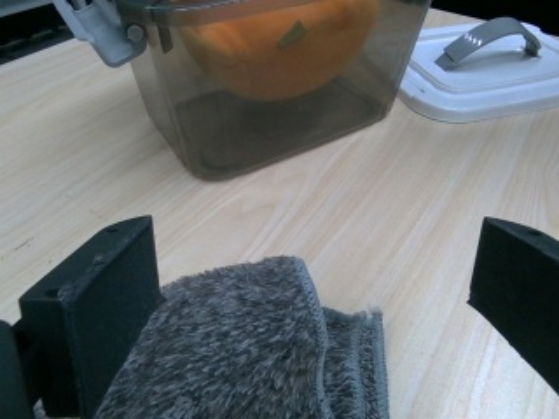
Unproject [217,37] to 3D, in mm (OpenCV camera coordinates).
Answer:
(-33, -92, 202)

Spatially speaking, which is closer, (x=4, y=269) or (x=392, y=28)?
(x=4, y=269)

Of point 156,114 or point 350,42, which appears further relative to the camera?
point 156,114

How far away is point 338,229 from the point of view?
0.828ft

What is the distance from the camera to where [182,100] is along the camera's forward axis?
9.00 inches

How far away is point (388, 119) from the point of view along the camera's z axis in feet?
1.122

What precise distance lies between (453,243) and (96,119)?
1.015ft

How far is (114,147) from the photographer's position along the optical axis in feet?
1.021

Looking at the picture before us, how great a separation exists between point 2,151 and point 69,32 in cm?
210.4

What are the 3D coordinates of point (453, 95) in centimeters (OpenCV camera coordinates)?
(15.9, -10.5, 34.5)

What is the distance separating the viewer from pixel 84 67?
409 mm

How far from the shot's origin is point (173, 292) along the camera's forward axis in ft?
0.564

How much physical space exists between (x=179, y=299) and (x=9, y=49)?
7.524ft

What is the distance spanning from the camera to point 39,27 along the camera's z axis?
6.631ft

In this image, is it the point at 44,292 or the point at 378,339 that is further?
the point at 378,339

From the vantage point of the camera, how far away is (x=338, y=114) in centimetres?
30.0

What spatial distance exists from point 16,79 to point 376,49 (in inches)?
14.25

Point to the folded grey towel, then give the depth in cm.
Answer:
(261, 348), 13.9 cm
